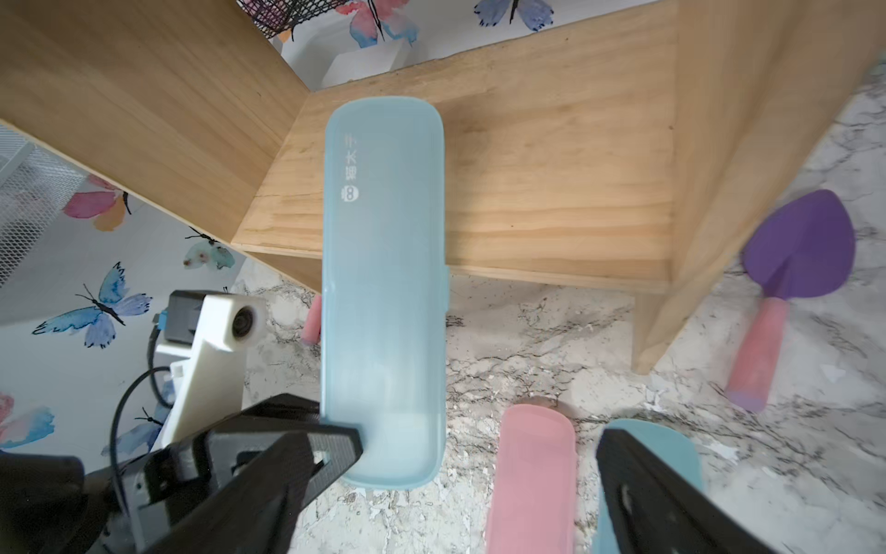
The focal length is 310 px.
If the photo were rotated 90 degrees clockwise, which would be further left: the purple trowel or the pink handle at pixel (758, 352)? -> the pink handle
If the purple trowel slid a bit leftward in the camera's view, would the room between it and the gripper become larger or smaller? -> smaller
